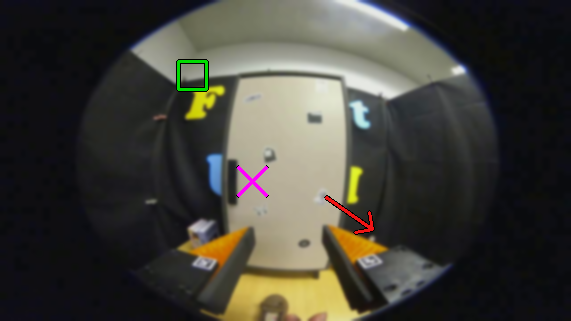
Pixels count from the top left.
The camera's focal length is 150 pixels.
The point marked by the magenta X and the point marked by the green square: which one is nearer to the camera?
point marked by the magenta X
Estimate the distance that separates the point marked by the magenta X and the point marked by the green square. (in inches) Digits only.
55.3
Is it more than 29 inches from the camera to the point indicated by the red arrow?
yes
